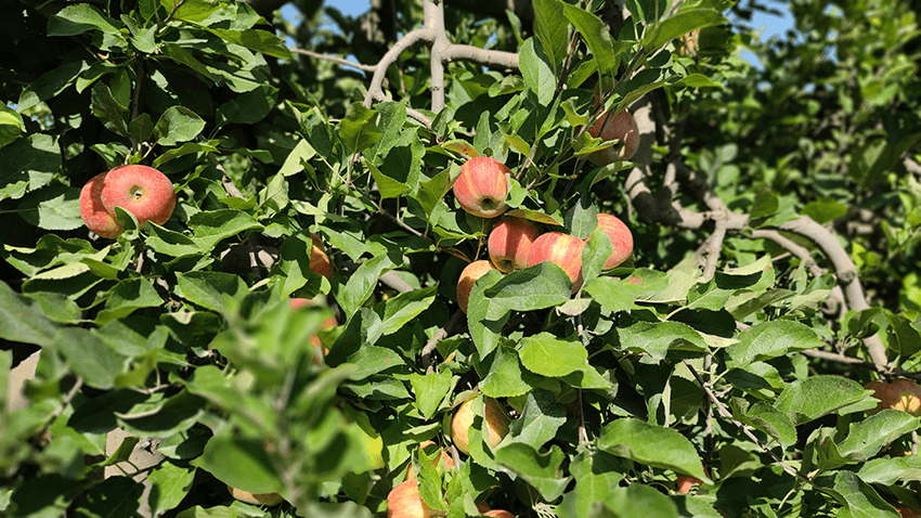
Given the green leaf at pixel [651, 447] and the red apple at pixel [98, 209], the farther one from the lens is the red apple.
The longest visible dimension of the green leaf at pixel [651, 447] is 4.0 in.
